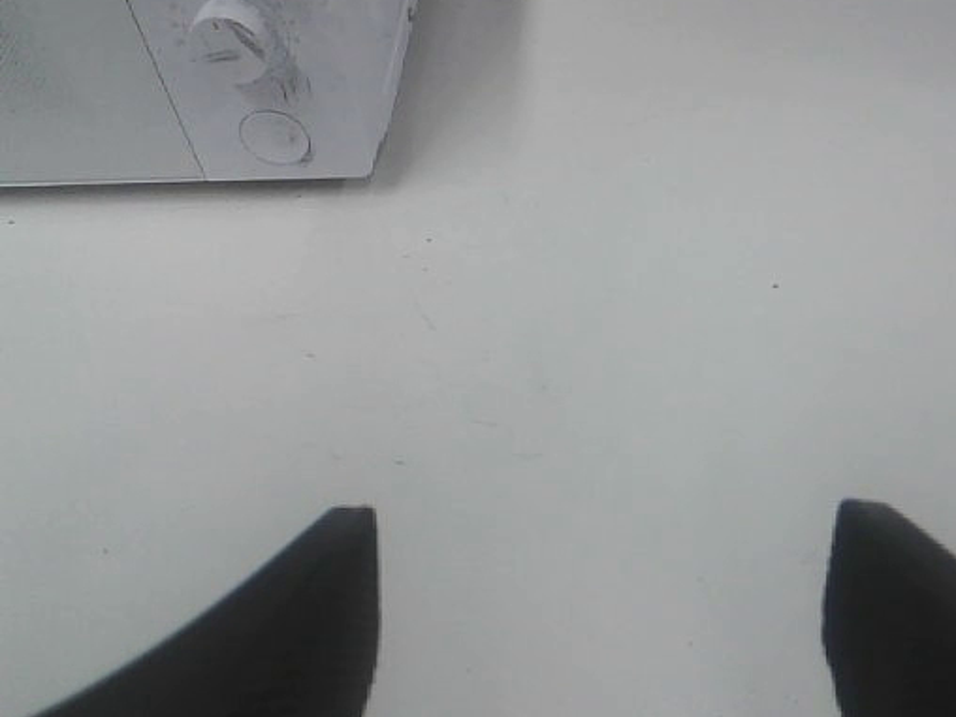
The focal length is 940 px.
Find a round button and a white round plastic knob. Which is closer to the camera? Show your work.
Round button: pixel (273, 136), depth ≈ 50.1 cm
White round plastic knob: pixel (236, 44), depth ≈ 44.1 cm
Depths: 44.1 < 50.1
Answer: white round plastic knob
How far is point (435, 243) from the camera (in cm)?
51.1
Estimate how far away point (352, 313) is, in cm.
47.9
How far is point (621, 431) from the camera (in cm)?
42.7
